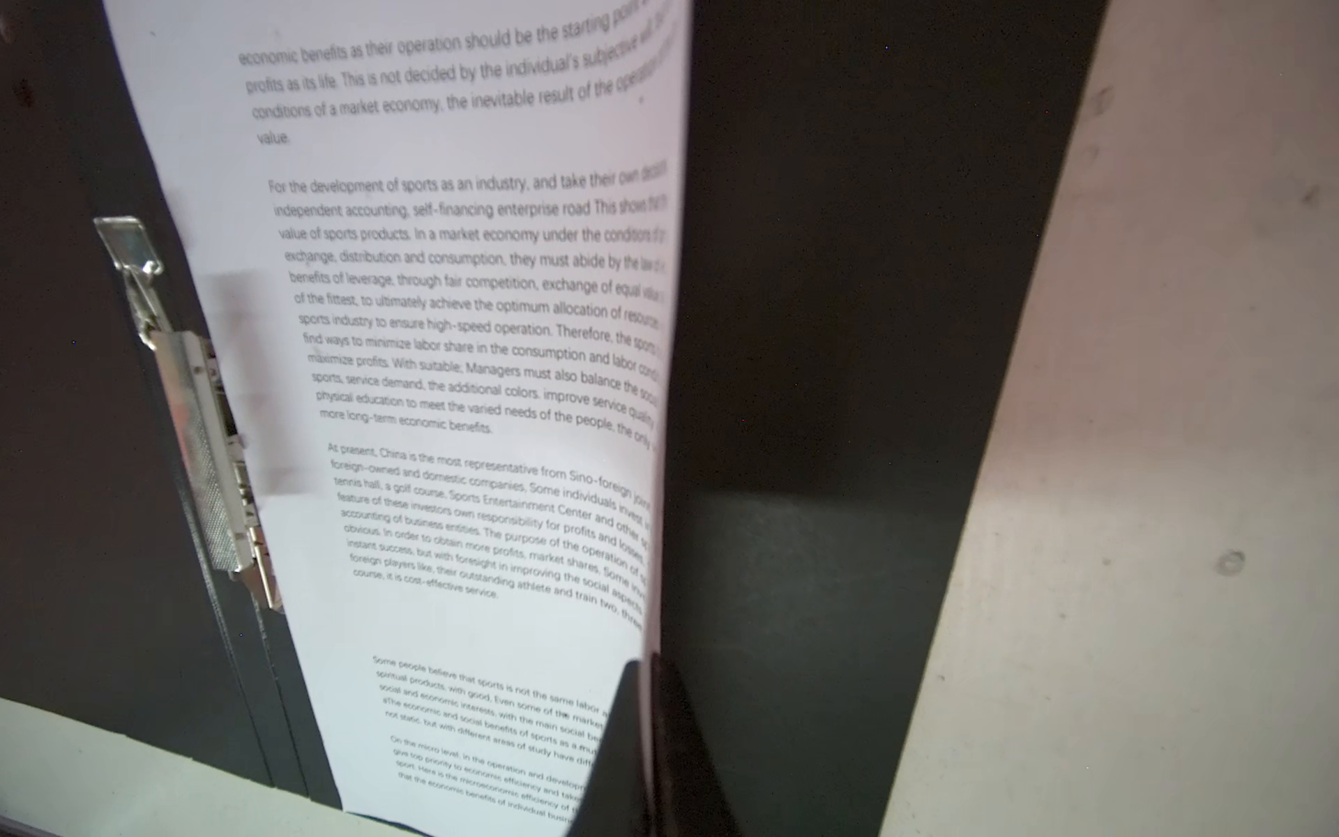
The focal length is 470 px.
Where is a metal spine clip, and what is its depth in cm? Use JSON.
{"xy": [183, 353], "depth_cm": 13.3}
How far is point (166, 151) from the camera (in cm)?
13.4
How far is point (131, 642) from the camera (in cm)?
21.7
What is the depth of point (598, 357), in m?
0.125
